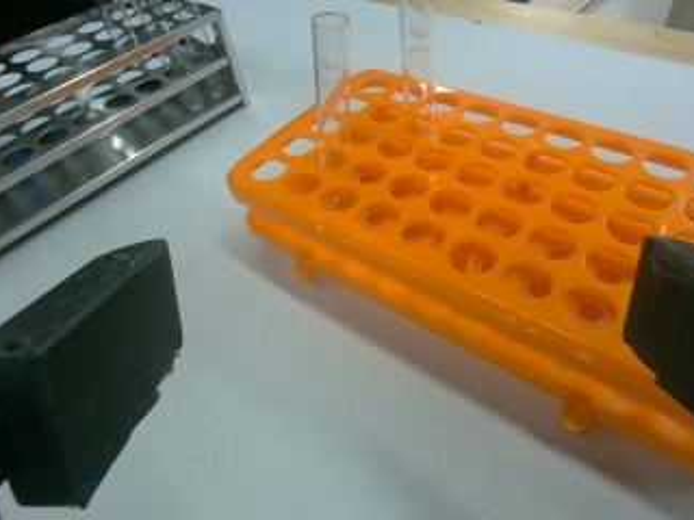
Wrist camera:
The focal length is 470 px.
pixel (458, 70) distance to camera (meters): 0.37
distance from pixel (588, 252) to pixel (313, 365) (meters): 0.12
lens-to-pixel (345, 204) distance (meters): 0.22
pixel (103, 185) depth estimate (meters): 0.32
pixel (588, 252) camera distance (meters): 0.17
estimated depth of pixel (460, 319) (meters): 0.19
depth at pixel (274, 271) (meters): 0.25
